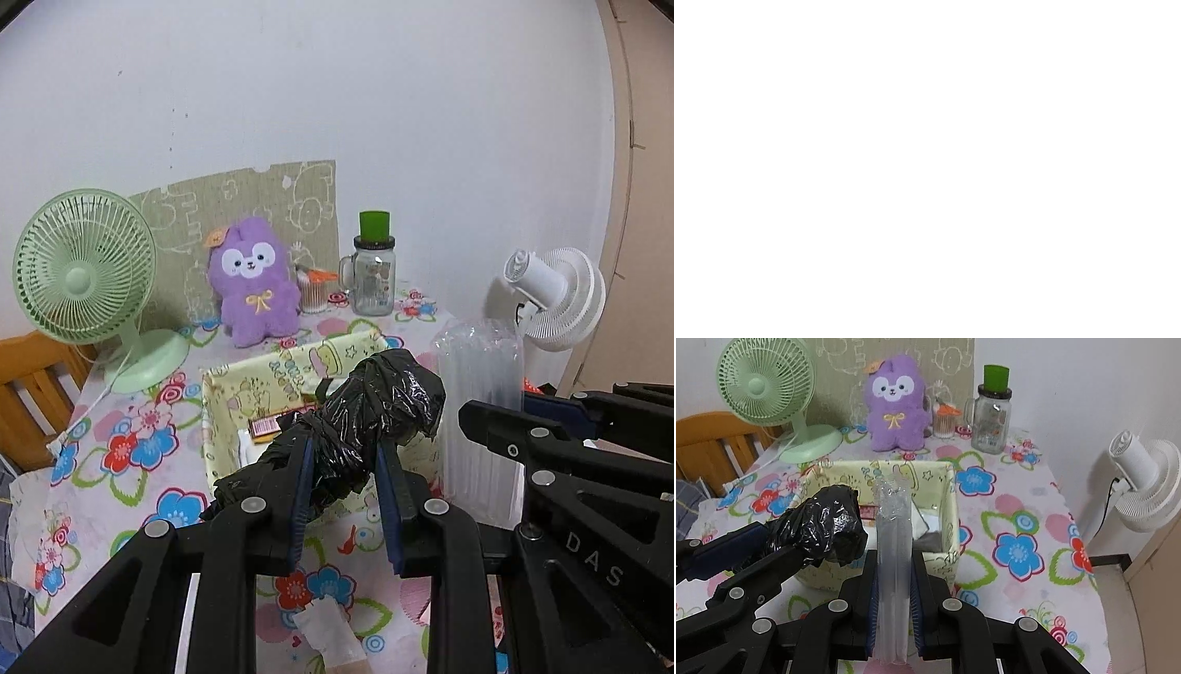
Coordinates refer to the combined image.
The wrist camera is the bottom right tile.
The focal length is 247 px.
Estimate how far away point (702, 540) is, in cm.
37.2
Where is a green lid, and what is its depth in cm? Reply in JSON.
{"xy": [996, 378], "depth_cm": 40.2}
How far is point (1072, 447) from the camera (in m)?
0.58
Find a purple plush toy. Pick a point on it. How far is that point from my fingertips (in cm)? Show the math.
Where the fingertips would meet: at (894, 563), depth ≈ 12.9 cm
Purple plush toy: at (895, 406), depth ≈ 49.0 cm
Ahead = object depth − fingertip depth = 49.0 − 12.9 = 36.1 cm
Right of the fingertips ≈ 0.4 cm
Down from the fingertips ≈ -22.2 cm
Distance = √(ahead² + right² + down²) = √(36.1² + 0.4² + (-22.2)²) = 42.4 cm
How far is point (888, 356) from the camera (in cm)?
52.3
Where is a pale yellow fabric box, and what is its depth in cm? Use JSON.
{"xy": [950, 502], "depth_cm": 26.5}
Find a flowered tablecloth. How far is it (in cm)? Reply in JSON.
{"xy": [1014, 502], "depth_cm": 38.6}
